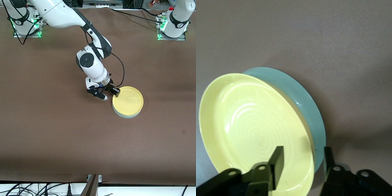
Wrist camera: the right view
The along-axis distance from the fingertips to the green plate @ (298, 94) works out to 0.036 meters.
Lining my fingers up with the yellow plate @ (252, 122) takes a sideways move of 0.077 meters left.
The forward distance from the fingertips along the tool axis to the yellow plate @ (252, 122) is 0.063 meters.
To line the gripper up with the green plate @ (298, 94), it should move 0.009 meters left and 0.061 meters up.
